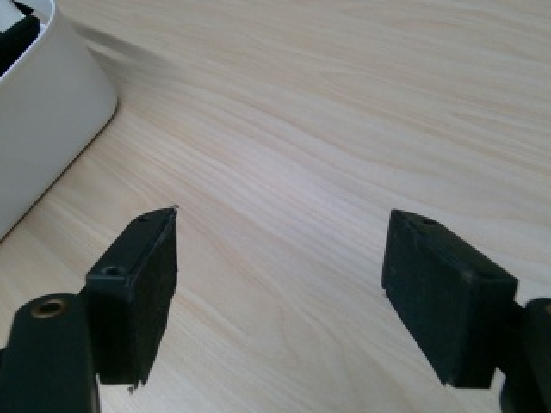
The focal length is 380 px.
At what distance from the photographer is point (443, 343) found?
0.079 metres

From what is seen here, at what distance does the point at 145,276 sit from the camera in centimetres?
7.1

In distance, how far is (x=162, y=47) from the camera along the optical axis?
1.165 ft

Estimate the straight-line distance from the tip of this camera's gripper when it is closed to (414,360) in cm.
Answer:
13.4

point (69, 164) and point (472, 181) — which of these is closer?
point (472, 181)

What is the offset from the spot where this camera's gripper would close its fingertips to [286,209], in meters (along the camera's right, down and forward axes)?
(0.008, -0.005, 0.139)

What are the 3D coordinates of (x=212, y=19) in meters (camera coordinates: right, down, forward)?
(-0.061, -0.182, 0.358)

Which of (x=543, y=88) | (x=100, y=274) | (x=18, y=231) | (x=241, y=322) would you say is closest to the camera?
(x=100, y=274)

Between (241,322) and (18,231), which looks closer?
(241,322)

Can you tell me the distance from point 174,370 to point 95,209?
142mm

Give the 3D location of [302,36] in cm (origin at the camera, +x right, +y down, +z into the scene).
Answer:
(2.2, -14.4, 32.0)

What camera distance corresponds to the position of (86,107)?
291mm

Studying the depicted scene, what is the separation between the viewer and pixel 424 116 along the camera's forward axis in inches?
10.32

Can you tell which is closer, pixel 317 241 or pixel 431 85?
pixel 317 241

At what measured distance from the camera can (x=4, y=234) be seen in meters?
0.282

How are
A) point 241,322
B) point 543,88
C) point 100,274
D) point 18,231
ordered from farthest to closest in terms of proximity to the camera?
1. point 18,231
2. point 543,88
3. point 241,322
4. point 100,274

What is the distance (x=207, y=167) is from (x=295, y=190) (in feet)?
0.233

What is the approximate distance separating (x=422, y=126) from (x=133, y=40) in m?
0.292

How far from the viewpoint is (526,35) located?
27.4 cm

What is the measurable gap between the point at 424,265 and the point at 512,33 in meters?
0.270

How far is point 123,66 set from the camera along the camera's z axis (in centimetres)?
35.6

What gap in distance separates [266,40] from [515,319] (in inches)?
12.22

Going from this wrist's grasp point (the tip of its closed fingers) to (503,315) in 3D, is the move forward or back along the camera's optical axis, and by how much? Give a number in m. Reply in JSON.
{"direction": "back", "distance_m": 0.041}

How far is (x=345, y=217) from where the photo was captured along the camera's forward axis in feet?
0.790

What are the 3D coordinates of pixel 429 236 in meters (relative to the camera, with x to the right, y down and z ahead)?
(0.034, 0.007, 0.087)

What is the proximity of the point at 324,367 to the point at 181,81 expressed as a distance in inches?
10.16

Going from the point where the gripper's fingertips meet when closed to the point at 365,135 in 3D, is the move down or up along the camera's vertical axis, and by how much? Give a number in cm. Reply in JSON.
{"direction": "up", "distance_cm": 5.6}
